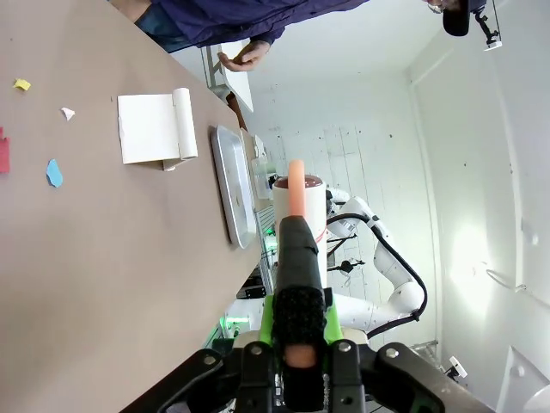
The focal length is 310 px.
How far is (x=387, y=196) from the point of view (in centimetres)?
371.6

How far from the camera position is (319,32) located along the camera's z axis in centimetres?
259.9

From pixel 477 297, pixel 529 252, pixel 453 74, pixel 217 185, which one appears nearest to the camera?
pixel 217 185

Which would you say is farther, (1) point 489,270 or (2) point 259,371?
(1) point 489,270

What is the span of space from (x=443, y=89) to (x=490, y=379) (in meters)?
2.975

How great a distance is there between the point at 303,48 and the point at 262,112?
1110 millimetres

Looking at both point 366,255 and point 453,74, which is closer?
point 453,74

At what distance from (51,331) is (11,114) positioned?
7.98 inches

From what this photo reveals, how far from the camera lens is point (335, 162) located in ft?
12.445

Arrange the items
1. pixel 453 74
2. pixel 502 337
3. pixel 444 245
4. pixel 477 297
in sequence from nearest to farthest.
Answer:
pixel 502 337
pixel 453 74
pixel 477 297
pixel 444 245

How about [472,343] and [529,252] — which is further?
[472,343]

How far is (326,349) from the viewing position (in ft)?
0.329

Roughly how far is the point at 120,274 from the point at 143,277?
5.3cm

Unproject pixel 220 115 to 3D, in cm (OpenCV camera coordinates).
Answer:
(-17.5, -30.8, 96.8)

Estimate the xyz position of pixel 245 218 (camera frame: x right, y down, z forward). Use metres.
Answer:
(-0.101, 0.026, 1.068)

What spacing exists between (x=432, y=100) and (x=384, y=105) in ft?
2.365

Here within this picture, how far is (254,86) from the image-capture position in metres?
3.818

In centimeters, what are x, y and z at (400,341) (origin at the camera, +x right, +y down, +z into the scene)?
(175.0, 181.0, 387.2)

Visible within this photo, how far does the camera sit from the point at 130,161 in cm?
39.9

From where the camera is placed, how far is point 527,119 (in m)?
1.566

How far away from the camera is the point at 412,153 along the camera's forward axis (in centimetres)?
359.9

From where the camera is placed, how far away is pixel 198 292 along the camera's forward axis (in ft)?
1.921

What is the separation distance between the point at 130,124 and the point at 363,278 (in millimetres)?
3805
